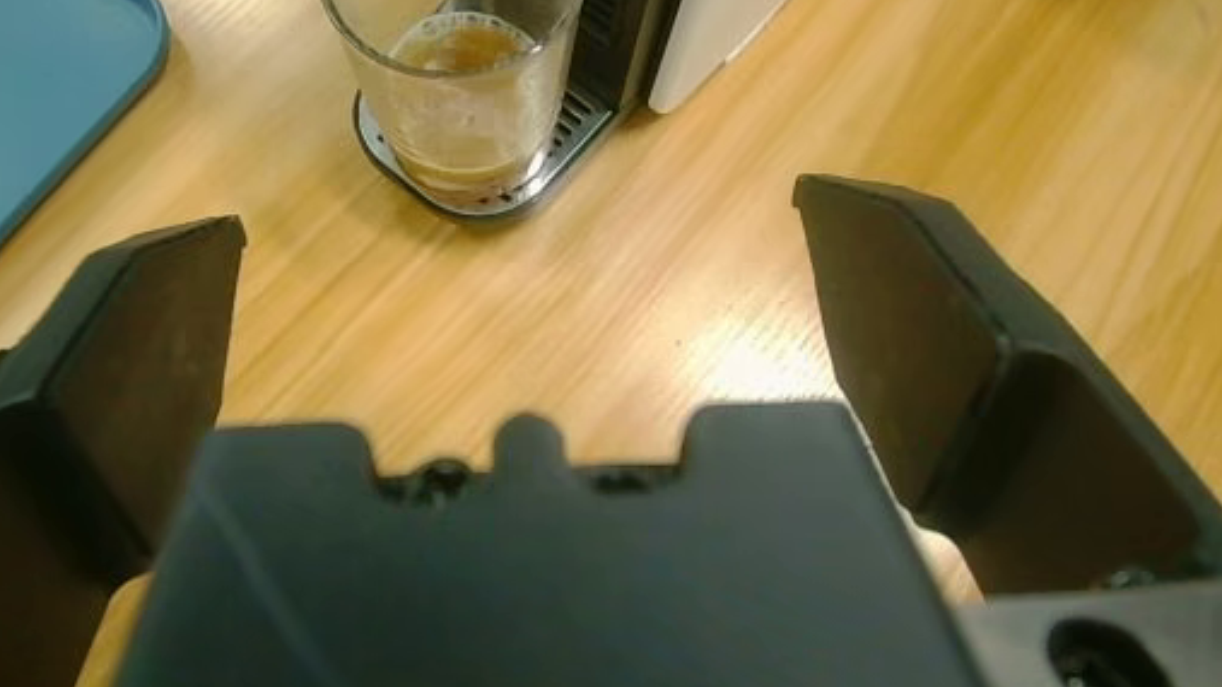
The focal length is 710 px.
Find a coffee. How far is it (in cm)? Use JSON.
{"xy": [459, 104], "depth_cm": 19.9}
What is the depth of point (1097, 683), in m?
0.049
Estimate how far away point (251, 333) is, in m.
0.266
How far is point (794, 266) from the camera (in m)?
0.278
